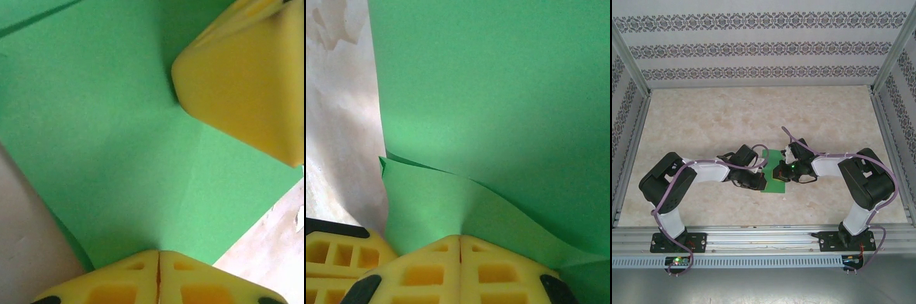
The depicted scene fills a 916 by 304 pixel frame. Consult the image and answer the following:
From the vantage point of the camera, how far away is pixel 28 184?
69 millimetres

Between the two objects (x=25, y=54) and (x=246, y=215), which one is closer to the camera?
(x=25, y=54)

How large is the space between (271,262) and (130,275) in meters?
0.086

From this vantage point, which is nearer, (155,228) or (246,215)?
(155,228)

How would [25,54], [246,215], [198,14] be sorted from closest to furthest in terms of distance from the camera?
[25,54]
[198,14]
[246,215]

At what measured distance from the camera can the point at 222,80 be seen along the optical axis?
0.067 m

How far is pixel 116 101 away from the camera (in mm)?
77

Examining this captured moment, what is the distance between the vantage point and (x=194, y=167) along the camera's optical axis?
0.097 m

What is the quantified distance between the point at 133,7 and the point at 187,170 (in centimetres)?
4.9

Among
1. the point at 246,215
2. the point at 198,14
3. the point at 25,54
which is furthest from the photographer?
the point at 246,215

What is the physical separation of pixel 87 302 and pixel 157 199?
0.034 metres

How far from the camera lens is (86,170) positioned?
7.6 cm

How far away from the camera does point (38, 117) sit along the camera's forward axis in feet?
0.220

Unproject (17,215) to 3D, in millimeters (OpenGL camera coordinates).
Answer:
(-30, -14, -69)

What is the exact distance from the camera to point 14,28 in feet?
0.202

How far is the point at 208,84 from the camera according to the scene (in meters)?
0.072

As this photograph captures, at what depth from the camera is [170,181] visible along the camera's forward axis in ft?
0.302

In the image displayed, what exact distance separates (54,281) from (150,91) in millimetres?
55

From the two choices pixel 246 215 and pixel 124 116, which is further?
pixel 246 215

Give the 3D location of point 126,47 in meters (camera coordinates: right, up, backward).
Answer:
(-0.006, 0.026, -0.076)

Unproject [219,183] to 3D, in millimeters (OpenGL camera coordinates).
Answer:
(23, -11, -105)

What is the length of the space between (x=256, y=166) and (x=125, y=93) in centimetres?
6.3
